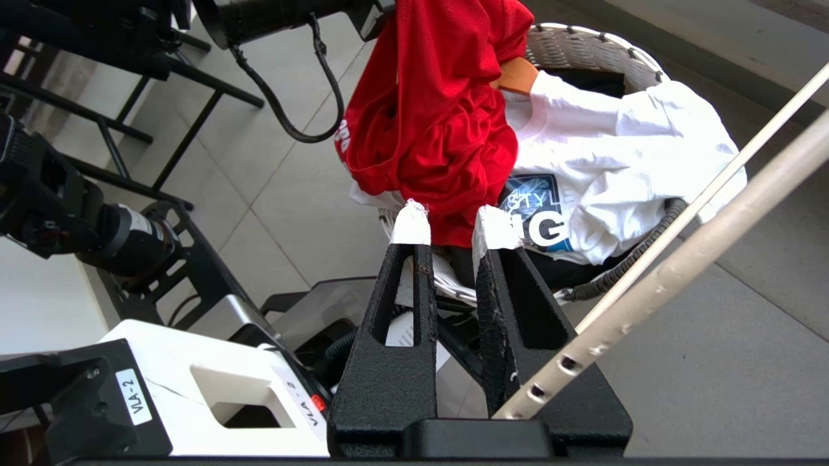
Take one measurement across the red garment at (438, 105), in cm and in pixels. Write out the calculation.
Actual size: about 19.3 cm
Opposite edges: (364, 72), (516, 140)
Size in pixels = sqrt((516 - 364)^2 + (140 - 72)^2) = 167 px
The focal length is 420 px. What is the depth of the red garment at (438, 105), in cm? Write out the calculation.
Distance = focal length * actual size / size in pixels = 420 * 19.3 / 167 = 48.5 cm
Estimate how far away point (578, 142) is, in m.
0.46
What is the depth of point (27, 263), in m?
1.32
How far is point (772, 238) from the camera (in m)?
0.64
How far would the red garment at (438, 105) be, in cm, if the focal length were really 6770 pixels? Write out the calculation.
Distance = focal length * actual size / size in pixels = 6770 * 19.3 / 167 = 782.4 cm
